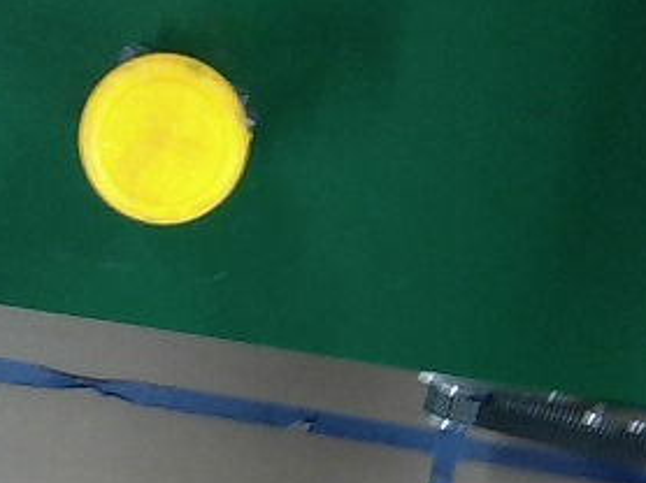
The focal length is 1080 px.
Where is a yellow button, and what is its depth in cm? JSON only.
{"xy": [166, 131], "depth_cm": 27.2}
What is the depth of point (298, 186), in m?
0.32
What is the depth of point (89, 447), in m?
0.42
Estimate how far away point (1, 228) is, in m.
0.32
